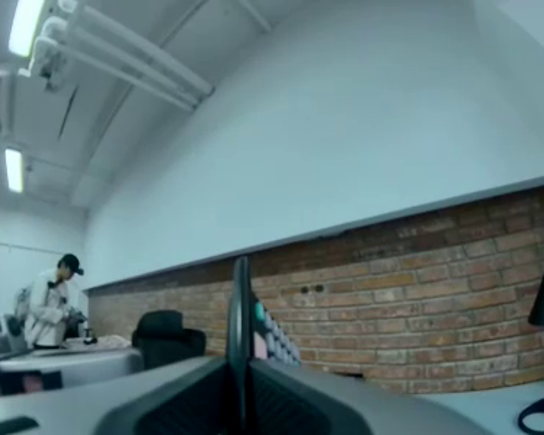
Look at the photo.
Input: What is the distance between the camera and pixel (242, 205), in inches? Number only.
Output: 43.4
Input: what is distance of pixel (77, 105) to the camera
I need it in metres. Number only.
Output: 1.734
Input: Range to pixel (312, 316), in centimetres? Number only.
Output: 88.0
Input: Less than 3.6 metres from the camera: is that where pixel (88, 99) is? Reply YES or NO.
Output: YES
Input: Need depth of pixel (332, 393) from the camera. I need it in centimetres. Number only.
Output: 6.4
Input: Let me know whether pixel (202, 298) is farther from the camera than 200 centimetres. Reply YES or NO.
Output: NO
